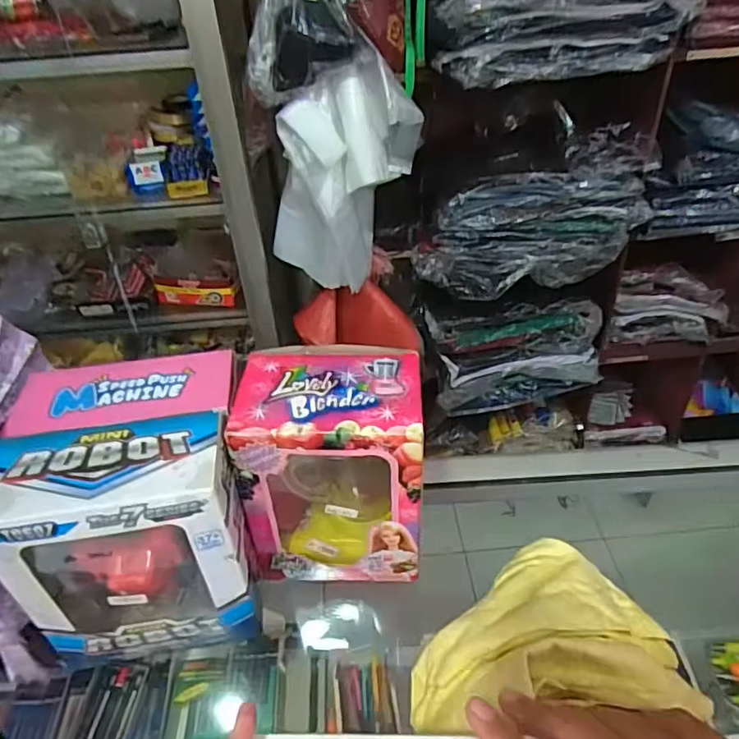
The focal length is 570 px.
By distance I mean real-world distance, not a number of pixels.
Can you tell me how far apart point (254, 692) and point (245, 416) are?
0.358 m

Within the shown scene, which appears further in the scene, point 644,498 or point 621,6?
point 644,498

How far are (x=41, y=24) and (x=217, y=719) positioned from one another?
959 millimetres

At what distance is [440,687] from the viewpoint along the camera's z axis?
31.2 centimetres

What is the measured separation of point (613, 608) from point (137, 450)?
0.952ft

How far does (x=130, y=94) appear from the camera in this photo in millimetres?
1203

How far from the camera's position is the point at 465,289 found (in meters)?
1.092

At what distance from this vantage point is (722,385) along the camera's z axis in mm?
1549

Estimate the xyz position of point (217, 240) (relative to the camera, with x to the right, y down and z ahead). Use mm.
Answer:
(-312, -265, 1163)

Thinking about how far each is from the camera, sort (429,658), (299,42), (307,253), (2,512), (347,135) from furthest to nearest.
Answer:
(307,253) → (347,135) → (299,42) → (429,658) → (2,512)

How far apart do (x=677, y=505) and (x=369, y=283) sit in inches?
40.32

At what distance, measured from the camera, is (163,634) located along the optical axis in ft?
1.130

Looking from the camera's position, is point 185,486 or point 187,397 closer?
point 185,486

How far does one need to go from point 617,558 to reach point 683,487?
0.271 metres

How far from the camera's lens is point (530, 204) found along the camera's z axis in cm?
100.1

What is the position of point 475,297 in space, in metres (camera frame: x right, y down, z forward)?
(0.205, -0.139, 1.103)

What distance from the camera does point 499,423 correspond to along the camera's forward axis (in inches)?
57.15

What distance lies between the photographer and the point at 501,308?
46.19 inches

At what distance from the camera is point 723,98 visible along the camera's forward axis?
1.003 meters

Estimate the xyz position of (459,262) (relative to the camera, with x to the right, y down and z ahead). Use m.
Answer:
(0.168, -0.200, 1.063)

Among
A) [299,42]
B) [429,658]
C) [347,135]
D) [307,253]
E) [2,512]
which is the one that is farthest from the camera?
[307,253]

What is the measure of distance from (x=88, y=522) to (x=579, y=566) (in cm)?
28.0

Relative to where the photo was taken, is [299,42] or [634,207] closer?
[299,42]
